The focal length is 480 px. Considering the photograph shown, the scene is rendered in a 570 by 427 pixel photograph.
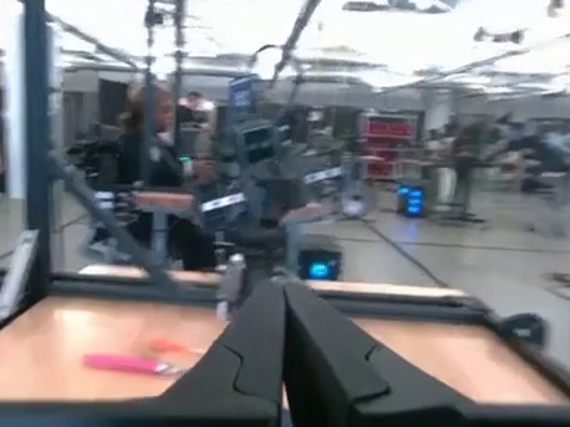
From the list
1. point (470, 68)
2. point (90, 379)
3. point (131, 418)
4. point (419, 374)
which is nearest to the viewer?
point (131, 418)

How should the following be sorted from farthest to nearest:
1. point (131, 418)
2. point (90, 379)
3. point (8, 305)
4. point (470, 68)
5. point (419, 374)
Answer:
1. point (470, 68)
2. point (8, 305)
3. point (90, 379)
4. point (419, 374)
5. point (131, 418)

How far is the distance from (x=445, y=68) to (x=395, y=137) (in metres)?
0.772

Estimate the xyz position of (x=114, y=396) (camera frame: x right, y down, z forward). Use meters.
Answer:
(-0.181, 0.194, 0.480)

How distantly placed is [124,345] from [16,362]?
0.130 meters

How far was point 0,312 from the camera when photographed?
0.624 m

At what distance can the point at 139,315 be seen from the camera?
0.692m

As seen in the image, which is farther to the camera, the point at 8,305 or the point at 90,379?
the point at 8,305

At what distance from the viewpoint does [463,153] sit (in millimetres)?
4911

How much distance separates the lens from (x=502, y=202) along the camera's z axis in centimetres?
503.0

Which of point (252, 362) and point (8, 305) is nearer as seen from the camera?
point (252, 362)

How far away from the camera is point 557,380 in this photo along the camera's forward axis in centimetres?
60.3

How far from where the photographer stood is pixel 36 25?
674 mm

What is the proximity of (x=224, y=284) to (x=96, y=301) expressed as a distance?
20.8cm

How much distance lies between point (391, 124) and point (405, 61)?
592 millimetres

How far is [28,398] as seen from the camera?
454 millimetres

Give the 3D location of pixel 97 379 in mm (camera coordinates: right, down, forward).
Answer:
(-209, 185, 506)

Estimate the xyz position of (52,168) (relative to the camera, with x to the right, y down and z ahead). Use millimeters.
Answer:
(-364, -71, 711)

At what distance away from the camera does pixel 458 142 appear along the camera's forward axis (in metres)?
4.884

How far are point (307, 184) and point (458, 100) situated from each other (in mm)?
4645

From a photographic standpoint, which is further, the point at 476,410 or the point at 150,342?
the point at 150,342

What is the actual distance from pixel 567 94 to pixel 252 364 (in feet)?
18.578

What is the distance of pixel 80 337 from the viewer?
0.602 meters
